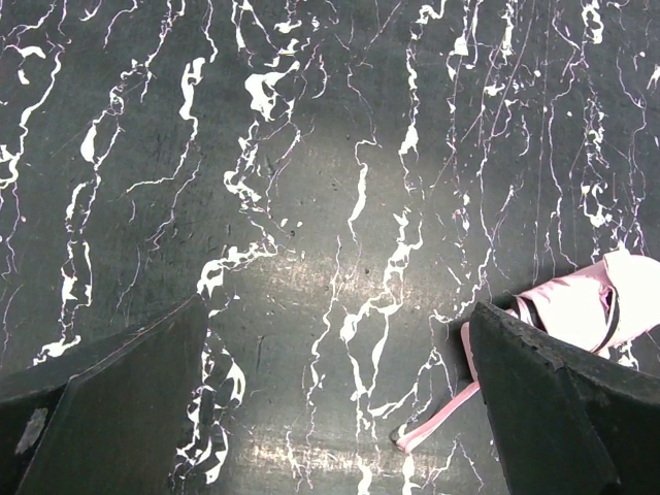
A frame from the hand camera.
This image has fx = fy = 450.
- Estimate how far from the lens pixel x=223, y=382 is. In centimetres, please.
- 30.7 centimetres
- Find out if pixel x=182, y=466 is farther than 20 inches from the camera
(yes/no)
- No
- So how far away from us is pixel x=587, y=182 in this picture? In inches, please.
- 15.9 inches
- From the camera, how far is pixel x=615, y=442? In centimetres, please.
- 6.8 centimetres
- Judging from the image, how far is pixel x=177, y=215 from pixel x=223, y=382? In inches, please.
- 4.8 inches
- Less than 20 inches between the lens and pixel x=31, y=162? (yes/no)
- Yes
